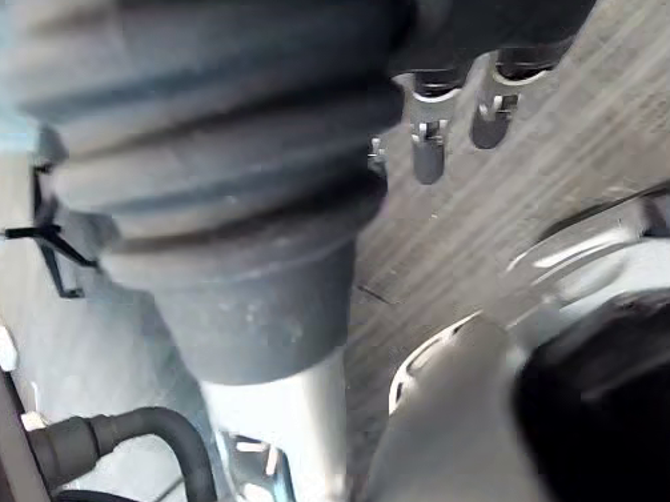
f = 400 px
Q1. From the camera's point of view, is the point at x=566, y=220 more than 1 m away? Yes or no?
A1. no

Q2. the point at x=609, y=200 further from lens than the point at x=227, y=394
Yes or no?
A2. yes

Q3. Now find how far the point at x=113, y=356 is from the point at x=566, y=220. Measure in m.
A3. ~1.387 m

Q4. Need depth of the point at x=215, y=243 from the camera. Measure in m.
A4. ~0.051 m

